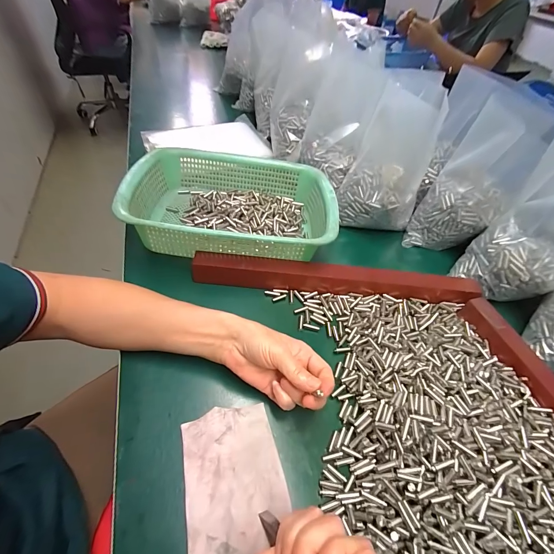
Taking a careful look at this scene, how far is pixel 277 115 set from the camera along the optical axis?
633mm

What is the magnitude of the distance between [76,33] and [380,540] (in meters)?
2.498

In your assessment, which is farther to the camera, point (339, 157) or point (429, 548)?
point (339, 157)

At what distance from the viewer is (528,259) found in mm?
391

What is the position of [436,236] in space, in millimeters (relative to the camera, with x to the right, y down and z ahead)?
(267, -68, 498)

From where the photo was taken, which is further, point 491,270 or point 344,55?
point 344,55

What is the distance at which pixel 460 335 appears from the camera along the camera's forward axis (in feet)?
1.247

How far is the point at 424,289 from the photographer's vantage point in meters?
0.420

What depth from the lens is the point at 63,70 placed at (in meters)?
1.749

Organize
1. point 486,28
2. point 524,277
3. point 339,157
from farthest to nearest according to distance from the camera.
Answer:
1. point 486,28
2. point 339,157
3. point 524,277

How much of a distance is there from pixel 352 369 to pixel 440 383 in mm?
94

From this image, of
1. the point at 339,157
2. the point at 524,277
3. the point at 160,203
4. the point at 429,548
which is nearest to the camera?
the point at 429,548

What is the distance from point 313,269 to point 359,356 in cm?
12.6

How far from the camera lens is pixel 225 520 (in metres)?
0.247

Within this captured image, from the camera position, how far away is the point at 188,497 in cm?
25.5

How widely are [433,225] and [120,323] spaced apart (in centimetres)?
47.9

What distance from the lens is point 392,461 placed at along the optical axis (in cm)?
26.8

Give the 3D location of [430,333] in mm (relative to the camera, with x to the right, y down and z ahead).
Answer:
(200, 74, 387)

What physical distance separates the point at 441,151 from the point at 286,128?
0.300 meters

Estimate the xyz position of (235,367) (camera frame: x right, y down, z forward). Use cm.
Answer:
(-4.2, 9.2, 30.3)

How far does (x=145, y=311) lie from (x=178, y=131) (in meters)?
0.494

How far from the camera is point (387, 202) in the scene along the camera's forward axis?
1.547ft

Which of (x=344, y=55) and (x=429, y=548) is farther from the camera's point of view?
(x=344, y=55)
